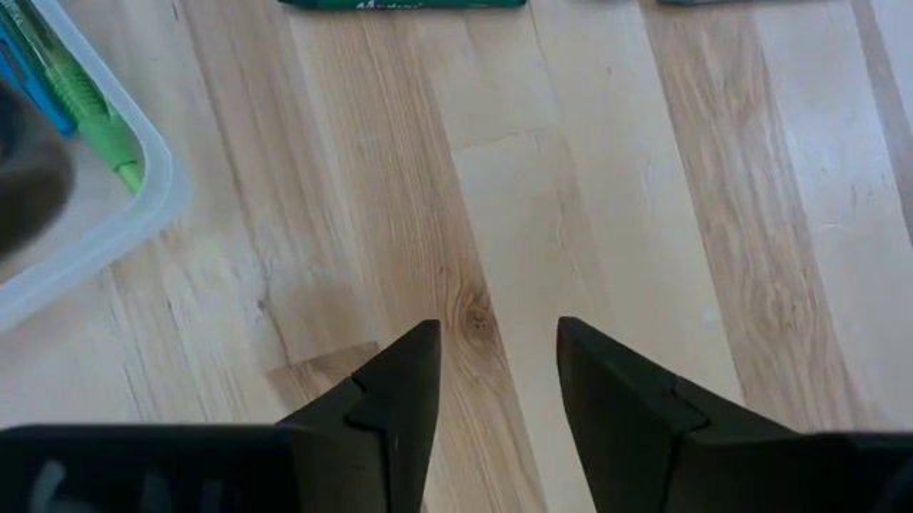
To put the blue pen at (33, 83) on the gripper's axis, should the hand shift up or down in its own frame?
Up
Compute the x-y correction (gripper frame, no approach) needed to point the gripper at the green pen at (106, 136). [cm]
Left: 12.5 centimeters, then up: 4.3 centimeters
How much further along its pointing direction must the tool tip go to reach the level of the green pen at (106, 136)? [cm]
5.6 centimeters
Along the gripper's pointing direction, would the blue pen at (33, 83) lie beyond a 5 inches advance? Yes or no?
No
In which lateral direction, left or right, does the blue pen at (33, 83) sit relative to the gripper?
Left
